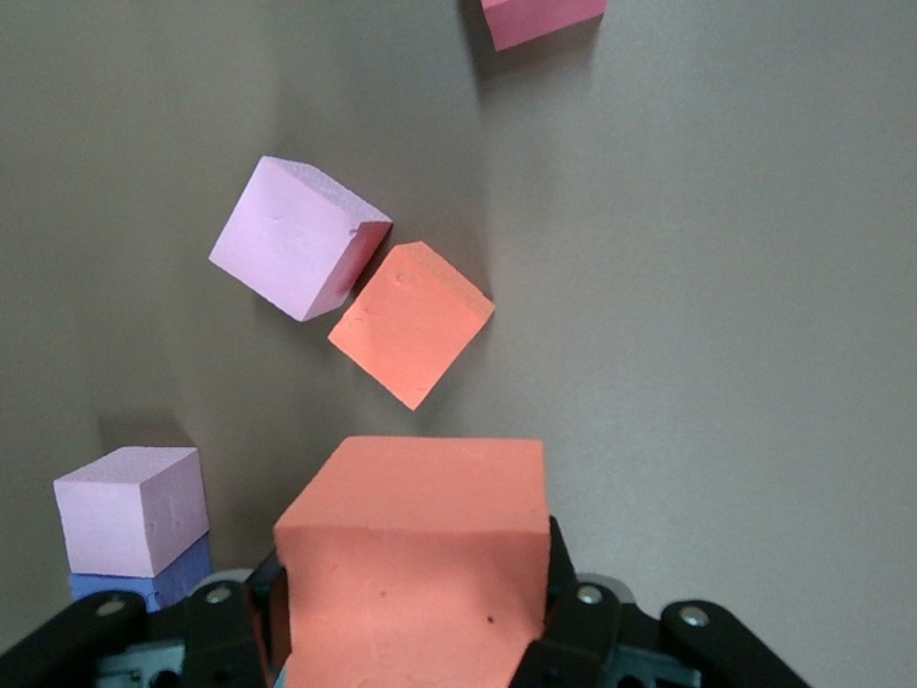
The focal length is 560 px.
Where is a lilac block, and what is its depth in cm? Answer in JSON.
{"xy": [132, 508], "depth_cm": 33.1}
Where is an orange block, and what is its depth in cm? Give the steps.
Position in the image: (416, 541)
Edges: (284, 562), (548, 562)
Span in pixels = 548 - 284 = 264 px
Actual span: about 5.8 cm
Depth = focal length * actual span / span in pixels = 560 * 5.8 / 264 = 12.3 cm
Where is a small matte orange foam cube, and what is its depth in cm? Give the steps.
Position in the image: (419, 311)
Edges: (367, 285), (456, 357)
Span in pixels = sqrt((456 - 367)^2 + (357 - 285)^2) = 114 px
Actual span: about 5.8 cm
Depth = focal length * actual span / span in pixels = 560 * 5.8 / 114 = 28.5 cm
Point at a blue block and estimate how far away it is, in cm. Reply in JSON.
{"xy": [192, 566], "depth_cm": 38.1}
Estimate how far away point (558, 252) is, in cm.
32.1
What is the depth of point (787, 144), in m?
0.292
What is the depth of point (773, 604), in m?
0.348
